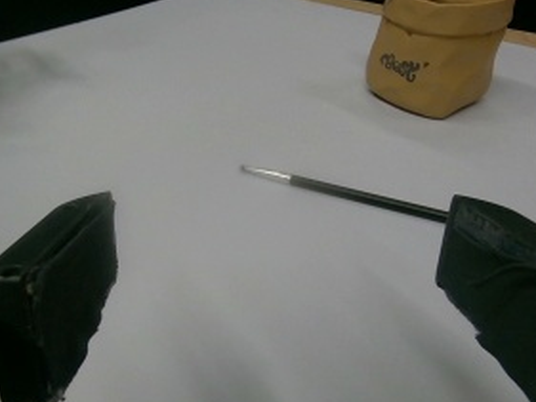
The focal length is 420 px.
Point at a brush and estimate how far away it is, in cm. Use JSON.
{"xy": [346, 191], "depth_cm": 23.6}
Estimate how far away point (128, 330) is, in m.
0.180
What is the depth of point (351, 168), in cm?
25.5
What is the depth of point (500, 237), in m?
0.077
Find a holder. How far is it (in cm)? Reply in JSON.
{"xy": [439, 44], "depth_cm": 25.8}
